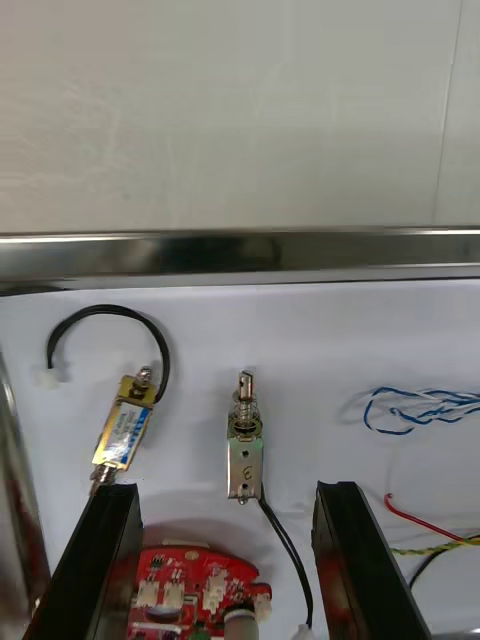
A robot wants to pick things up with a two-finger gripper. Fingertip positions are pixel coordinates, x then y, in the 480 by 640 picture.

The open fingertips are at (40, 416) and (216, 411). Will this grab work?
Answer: Yes

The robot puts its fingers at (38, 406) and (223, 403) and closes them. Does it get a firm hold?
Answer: Yes

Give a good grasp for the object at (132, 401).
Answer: [[81, 380], [195, 395]]

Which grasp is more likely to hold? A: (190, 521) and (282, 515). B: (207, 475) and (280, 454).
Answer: B

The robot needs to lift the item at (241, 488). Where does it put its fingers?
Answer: [[199, 443], [286, 437]]

